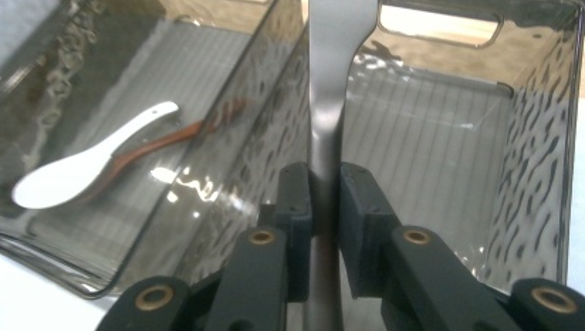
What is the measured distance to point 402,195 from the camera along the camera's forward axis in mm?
220

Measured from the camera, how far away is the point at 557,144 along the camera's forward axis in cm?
15.4

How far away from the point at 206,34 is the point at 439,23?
0.221 m

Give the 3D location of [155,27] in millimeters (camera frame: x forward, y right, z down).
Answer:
(330, -146, -147)

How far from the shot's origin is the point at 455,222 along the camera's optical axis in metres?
0.207

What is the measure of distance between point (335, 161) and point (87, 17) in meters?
0.280

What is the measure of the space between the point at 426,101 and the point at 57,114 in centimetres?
30.8

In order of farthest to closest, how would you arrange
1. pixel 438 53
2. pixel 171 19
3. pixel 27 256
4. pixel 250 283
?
pixel 171 19 → pixel 438 53 → pixel 27 256 → pixel 250 283

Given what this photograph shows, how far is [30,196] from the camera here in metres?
0.225

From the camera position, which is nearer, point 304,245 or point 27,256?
point 304,245

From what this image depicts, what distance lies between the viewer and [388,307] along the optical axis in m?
0.070

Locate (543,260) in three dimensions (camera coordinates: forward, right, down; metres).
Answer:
(0.135, 0.112, 0.042)

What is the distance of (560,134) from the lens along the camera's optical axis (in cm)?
15.4

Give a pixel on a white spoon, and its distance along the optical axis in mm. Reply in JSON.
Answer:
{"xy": [81, 166], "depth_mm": 241}

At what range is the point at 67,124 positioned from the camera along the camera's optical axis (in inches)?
10.66

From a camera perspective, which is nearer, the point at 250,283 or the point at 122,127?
the point at 250,283

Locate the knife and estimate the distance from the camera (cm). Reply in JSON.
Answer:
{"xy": [335, 60], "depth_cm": 8.8}

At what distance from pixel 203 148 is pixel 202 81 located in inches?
5.35

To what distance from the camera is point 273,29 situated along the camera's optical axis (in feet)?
0.716
